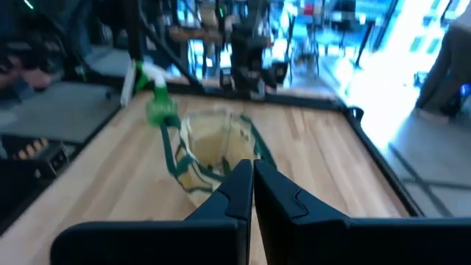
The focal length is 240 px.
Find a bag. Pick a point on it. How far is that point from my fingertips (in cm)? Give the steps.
Where the fingertips would meet: at (257, 172), depth ≈ 10.9 cm
Bag: at (221, 140), depth ≈ 50.9 cm
Ahead = object depth - fingertip depth = 50.9 - 10.9 = 40.0 cm
Right of the fingertips ≈ -3.7 cm
Down from the fingertips ≈ 0.0 cm
Straight-line distance = √(ahead² + right² + down²) = √(40.0² + (-3.7)² + 0.0²) = 40.2 cm
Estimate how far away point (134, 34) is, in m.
0.73
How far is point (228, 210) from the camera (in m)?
0.06
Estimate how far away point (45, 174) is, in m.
0.46
